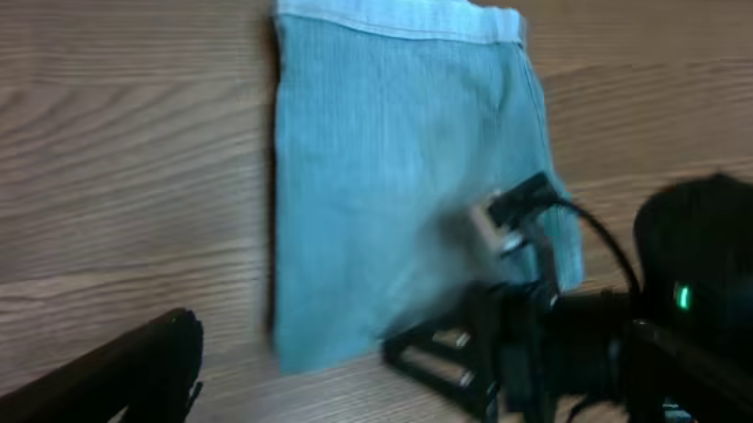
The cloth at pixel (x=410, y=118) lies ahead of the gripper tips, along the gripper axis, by 11.4 in.
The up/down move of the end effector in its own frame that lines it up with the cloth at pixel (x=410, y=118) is 1.9 in down.
